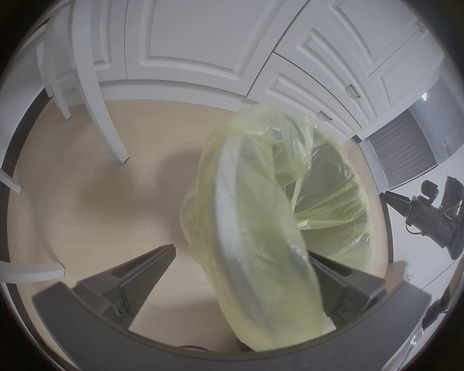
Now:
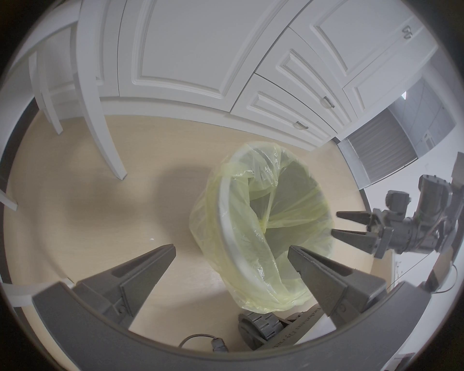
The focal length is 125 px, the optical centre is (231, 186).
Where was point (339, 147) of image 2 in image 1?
[360, 147]
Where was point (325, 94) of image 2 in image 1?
[350, 81]
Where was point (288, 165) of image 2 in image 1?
[322, 145]
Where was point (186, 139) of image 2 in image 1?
[198, 124]
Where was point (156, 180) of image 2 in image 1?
[160, 165]
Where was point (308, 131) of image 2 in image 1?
[332, 123]
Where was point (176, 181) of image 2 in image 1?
[182, 168]
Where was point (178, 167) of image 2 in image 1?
[186, 152]
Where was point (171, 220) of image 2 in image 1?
[173, 210]
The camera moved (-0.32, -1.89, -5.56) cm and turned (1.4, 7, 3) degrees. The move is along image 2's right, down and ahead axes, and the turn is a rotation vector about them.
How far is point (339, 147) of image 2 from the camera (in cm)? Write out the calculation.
Same point in image 1: (360, 147)
Lens distortion: too large to triangulate
Depth ≈ 184.7 cm
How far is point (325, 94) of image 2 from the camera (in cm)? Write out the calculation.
Same point in image 1: (350, 81)
Lens distortion: too large to triangulate
Depth ≈ 38.7 cm
